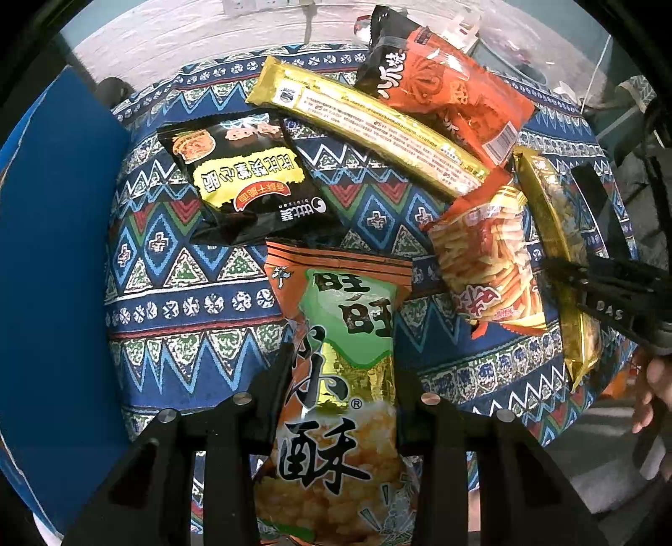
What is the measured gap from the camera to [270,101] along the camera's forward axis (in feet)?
0.472

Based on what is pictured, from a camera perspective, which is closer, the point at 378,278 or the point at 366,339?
the point at 366,339

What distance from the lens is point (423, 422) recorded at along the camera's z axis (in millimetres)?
71

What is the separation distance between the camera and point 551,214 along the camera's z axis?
160mm

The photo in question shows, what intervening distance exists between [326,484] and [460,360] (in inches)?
5.20

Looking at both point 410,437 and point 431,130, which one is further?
point 431,130

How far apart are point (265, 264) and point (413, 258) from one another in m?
0.097

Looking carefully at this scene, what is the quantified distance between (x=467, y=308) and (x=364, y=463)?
10.7 centimetres

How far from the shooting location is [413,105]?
0.471ft

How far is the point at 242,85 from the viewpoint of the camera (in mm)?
163

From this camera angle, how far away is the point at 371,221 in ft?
0.553

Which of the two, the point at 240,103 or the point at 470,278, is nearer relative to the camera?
the point at 470,278

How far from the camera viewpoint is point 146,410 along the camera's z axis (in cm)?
11.8

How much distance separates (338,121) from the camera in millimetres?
143

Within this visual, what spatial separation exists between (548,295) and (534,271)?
2.7 centimetres

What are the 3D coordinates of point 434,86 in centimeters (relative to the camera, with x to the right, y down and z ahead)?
(6.5, -12.7, 12.1)

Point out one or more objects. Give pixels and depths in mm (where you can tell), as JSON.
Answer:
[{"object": "blue cardboard box wall", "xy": [55, 268]}, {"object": "long yellow pack", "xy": [370, 125], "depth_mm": 140}]

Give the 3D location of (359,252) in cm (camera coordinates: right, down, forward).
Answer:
(1.3, -1.6, 13.7)
